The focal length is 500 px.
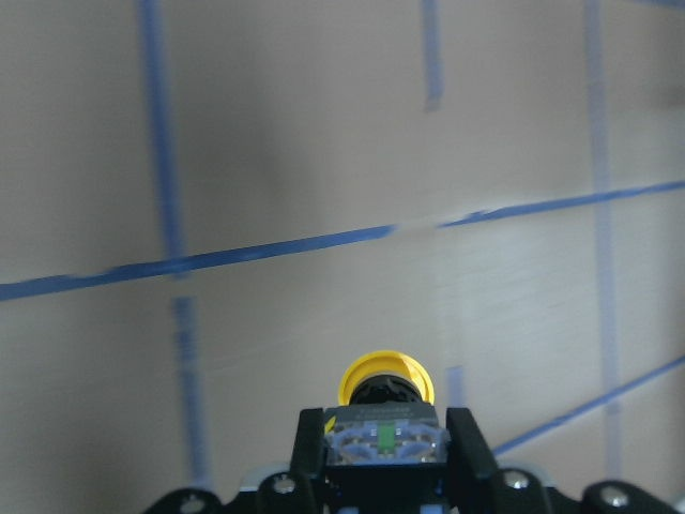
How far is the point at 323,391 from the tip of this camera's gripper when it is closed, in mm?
254

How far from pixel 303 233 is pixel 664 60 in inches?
22.87

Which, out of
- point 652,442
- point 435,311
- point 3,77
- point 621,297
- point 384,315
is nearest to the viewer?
point 3,77

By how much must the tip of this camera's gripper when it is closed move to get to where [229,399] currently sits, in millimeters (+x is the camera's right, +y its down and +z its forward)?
(-98, 47, 207)

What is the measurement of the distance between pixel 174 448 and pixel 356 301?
0.178 m

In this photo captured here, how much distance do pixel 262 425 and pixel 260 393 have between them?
0.025 metres

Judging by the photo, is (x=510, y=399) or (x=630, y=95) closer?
(x=510, y=399)

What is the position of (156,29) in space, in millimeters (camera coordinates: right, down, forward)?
(-129, -157, 339)

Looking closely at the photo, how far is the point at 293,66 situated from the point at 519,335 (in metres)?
0.350

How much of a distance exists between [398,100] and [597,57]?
0.305 m

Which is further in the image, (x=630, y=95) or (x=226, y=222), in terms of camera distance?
(x=630, y=95)

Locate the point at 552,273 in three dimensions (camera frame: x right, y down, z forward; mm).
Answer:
(230, 16, 551)

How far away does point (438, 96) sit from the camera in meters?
0.465

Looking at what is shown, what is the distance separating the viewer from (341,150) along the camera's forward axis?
0.413 meters

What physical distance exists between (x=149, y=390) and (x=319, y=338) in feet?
0.435

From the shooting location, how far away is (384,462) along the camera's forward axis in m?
0.132

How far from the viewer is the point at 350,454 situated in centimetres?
13.6

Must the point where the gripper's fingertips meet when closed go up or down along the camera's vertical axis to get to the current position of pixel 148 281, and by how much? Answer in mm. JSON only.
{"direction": "up", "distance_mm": 42}

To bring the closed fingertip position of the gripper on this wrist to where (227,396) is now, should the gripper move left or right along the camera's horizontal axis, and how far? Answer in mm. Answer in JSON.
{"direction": "left", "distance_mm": 100}

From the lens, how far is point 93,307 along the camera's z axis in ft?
1.054

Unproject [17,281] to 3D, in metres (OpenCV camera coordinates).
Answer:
(-0.199, 0.013, 0.300)

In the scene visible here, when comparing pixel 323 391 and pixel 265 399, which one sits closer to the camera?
pixel 265 399

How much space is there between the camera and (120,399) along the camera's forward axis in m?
0.330

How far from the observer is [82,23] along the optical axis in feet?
1.037

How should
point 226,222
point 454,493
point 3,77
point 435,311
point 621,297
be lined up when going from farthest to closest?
point 621,297 > point 435,311 > point 226,222 > point 3,77 > point 454,493

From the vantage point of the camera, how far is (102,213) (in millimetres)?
323

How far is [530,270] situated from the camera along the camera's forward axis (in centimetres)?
53.2
